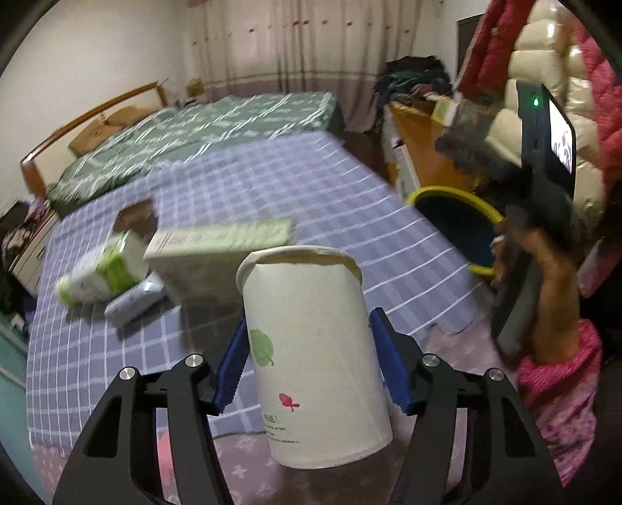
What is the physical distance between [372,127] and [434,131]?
167.7 cm

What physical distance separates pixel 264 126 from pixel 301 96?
934 mm

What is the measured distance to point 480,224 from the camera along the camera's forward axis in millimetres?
416

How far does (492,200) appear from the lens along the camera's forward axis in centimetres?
60.4

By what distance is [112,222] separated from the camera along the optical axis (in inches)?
12.23

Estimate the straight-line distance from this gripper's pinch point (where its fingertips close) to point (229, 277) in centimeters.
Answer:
7.8

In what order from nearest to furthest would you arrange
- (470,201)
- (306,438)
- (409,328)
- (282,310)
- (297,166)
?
1. (306,438)
2. (282,310)
3. (409,328)
4. (297,166)
5. (470,201)

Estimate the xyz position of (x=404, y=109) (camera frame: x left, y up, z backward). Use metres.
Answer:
(-0.731, 1.133, -1.484)

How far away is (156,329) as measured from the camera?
0.620 feet

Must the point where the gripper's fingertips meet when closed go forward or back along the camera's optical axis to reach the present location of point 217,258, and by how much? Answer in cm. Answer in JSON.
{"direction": "forward", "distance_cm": 3.1}

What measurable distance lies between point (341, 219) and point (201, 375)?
9.79 inches

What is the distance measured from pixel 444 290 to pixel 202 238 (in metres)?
0.224

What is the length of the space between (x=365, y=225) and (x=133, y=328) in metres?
0.284

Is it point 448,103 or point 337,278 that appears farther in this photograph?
point 448,103

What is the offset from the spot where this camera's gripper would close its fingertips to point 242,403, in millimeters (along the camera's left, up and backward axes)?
(49, -74, -19)

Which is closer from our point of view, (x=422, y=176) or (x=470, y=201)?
(x=470, y=201)

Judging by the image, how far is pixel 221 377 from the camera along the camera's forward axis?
0.069 m

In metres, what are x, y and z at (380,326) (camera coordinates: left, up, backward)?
(-0.030, -0.030, -0.097)

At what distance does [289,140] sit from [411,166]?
623 mm

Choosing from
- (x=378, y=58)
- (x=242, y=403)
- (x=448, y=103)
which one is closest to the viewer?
(x=242, y=403)

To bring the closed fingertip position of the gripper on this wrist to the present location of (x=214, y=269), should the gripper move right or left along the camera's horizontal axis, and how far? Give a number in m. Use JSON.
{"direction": "left", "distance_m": 0.070}

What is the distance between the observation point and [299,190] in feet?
1.092

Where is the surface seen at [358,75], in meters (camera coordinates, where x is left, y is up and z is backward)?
(-0.578, 2.109, -2.160)

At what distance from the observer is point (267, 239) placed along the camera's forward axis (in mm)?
161

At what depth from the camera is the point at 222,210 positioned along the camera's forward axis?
1.022ft

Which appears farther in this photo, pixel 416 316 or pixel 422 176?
pixel 422 176

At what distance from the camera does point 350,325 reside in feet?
0.296
